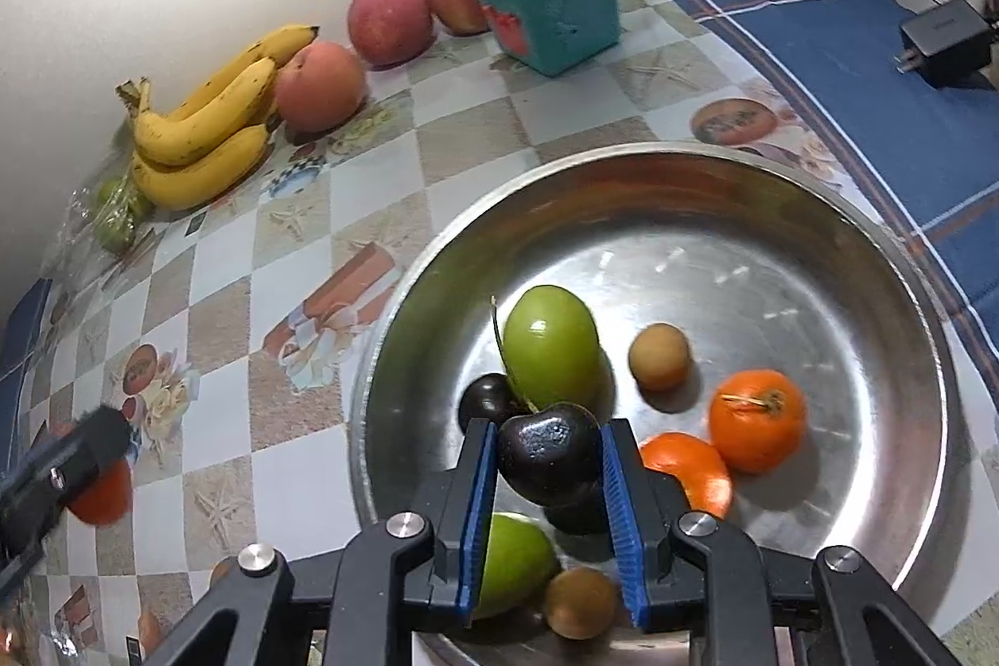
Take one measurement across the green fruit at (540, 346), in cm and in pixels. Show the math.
Physical size ≈ 3.6 cm
Edges: (502, 350), (598, 342)
Size in pixels = √((598 − 502)² + (350 − 342)²) = 96 px
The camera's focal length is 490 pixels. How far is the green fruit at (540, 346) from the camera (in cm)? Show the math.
Depth = focal length × physical size / size in pixels = 490 × 3.6 / 96 = 18.4 cm
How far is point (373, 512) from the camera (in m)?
0.16
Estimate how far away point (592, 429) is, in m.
0.12
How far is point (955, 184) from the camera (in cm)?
20.0
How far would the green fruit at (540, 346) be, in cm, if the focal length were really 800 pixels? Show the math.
Depth = focal length × physical size / size in pixels = 800 × 3.6 / 96 = 30.0 cm
